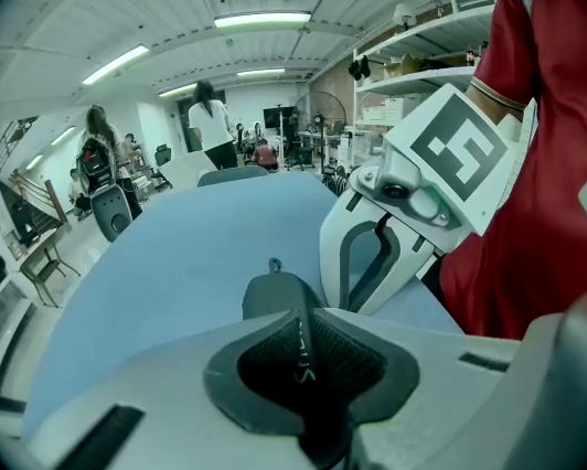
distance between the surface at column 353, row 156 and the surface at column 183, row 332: 2662 millimetres.
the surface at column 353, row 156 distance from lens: 2251 millimetres.
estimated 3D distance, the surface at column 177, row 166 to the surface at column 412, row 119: 1020 millimetres.
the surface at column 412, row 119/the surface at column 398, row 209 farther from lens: The surface at column 398, row 209.
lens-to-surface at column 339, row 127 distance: 3295 millimetres.
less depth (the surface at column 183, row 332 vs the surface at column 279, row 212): The surface at column 183, row 332.
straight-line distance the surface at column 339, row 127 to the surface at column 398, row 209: 4112 millimetres.
